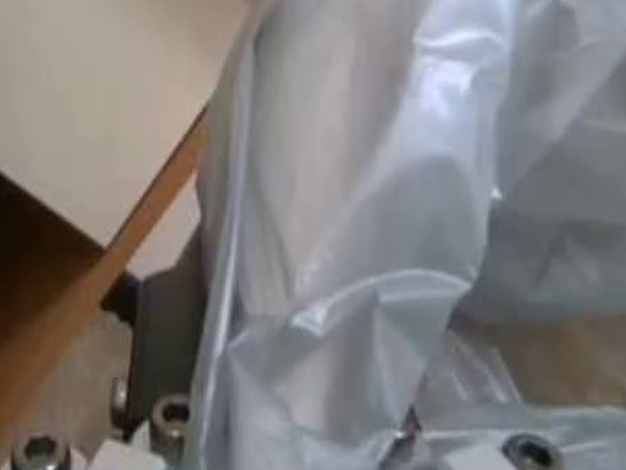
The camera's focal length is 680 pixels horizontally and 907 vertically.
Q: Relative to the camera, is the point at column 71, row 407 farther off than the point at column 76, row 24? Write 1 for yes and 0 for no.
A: 1
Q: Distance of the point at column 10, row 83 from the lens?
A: 284mm.
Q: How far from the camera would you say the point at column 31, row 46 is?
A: 279mm.
